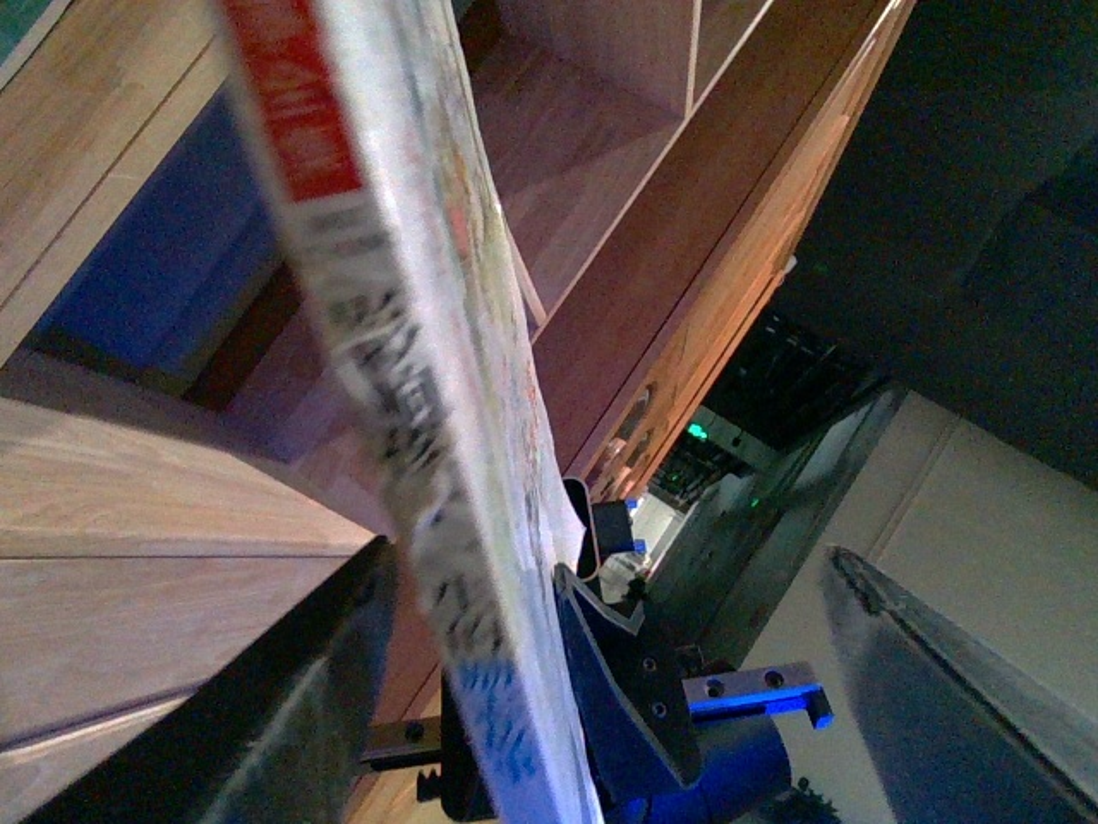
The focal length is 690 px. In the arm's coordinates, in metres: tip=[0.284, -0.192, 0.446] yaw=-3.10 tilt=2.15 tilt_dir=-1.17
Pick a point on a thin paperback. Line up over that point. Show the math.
Thin paperback: pixel (412, 393)
Going straight down, the gripper lands at: (499, 767)
Gap right in the picture ≈ -0.030 m
Gap up in the picture ≈ -0.032 m (as if seen from straight overhead; perspective puts the point's pixel above the landing spot)
Picture right, in the arm's axes = (cos(yaw), sin(yaw)) = (cos(-3.10), sin(-3.10)) = (-0.999, -0.042)
Picture up, in the arm's axes = (-sin(yaw), cos(yaw)) = (0.042, -0.999)
Move = gap right · picture right + gap up · picture up = -0.030 · (-0.999, -0.042) + (-0.032) · (0.042, -0.999) = (0.029, 0.033) m
Target = tip + move = (0.284, -0.192) + (0.029, 0.033) = (0.313, -0.159) m
Distance to move = √(0.029² + 0.033²) = 0.044 m
Lined up already (within 0.02 m)? 0.044 ≥ 0.02, so no
